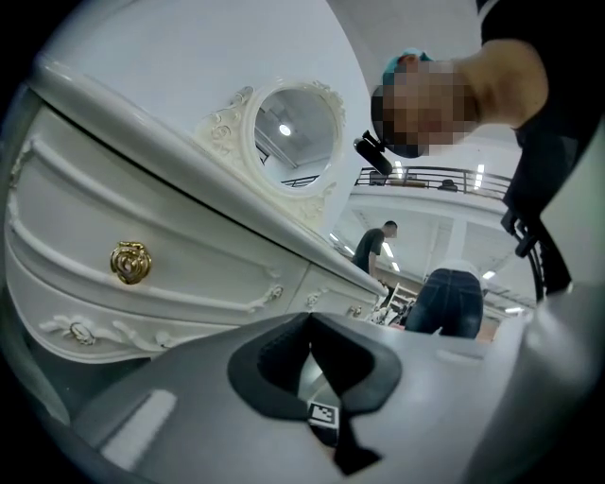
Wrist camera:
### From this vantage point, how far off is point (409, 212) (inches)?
90.4

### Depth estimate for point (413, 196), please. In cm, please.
219.0

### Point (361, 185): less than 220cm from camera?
nope

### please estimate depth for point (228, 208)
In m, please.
0.108

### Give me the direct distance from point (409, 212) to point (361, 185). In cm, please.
124.1

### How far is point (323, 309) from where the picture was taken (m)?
0.271

